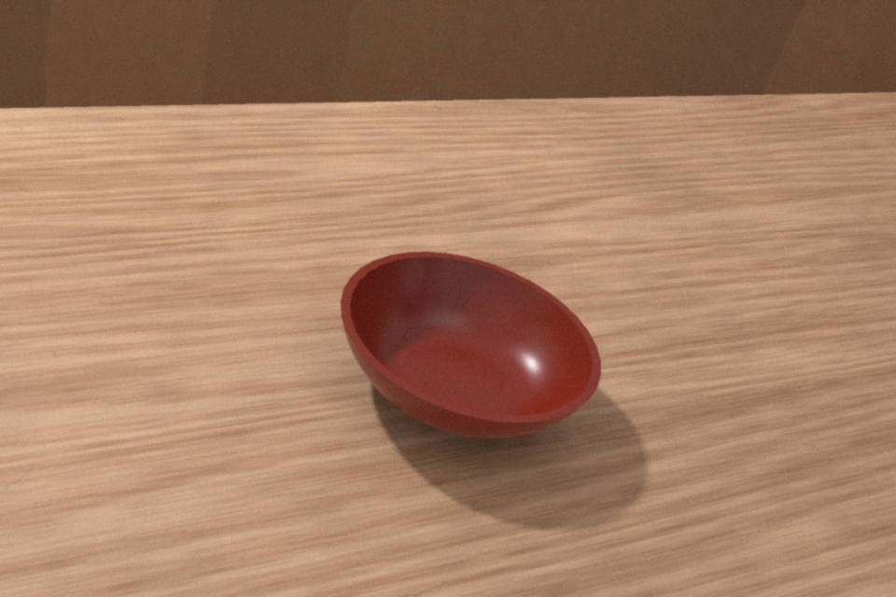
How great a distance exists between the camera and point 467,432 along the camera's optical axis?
0.43 meters

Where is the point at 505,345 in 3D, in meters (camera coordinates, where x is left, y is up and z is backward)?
(-0.019, -0.016, -0.489)

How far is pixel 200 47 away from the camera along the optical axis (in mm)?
753

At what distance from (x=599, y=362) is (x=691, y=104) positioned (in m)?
0.28

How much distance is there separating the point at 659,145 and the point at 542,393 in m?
0.22

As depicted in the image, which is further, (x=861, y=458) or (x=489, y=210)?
(x=489, y=210)

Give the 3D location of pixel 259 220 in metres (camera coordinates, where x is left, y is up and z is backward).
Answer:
(0.066, 0.027, -0.520)

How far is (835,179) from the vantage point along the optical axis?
2.246ft

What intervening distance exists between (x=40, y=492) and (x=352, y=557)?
8.4 centimetres

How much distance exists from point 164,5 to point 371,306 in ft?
1.04

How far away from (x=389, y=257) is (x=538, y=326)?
54 mm

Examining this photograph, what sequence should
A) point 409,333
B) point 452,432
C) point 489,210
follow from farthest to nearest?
point 489,210 → point 409,333 → point 452,432

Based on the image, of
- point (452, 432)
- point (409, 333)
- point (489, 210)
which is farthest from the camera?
point (489, 210)

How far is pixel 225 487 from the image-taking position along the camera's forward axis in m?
0.41

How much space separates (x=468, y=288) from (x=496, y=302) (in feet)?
0.03

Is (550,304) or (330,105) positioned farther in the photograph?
(330,105)

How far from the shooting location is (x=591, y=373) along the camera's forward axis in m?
0.46

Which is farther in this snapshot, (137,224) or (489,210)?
(489,210)

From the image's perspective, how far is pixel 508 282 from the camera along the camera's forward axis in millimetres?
492

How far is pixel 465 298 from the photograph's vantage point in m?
0.49

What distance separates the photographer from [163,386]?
1.423 feet

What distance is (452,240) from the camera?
546 millimetres

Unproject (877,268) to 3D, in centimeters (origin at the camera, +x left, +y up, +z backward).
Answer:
(-18.1, 1.3, -62.4)
